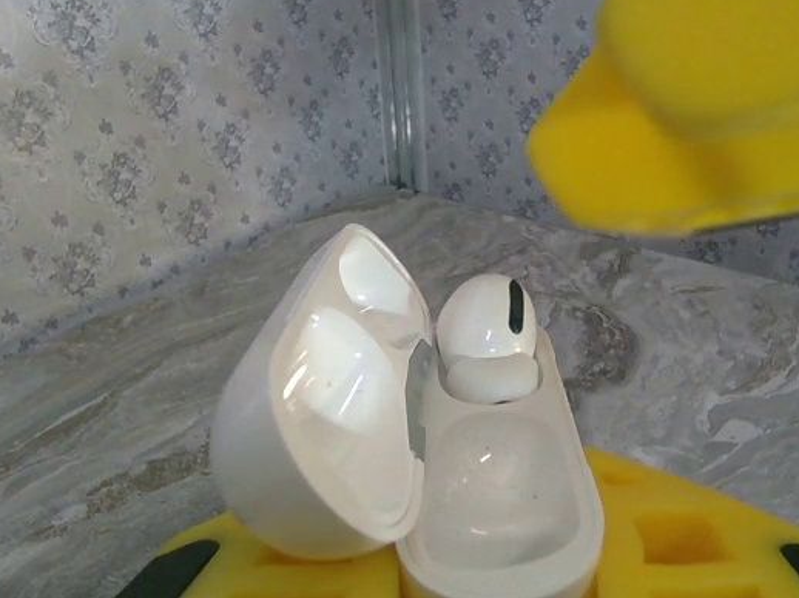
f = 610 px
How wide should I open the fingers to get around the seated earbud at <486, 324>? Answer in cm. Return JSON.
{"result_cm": 1.3}
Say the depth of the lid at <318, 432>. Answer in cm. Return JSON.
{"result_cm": 5.7}
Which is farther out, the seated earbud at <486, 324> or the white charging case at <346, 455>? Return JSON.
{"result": "seated earbud"}
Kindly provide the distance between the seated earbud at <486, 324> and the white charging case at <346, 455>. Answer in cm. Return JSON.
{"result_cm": 2.9}
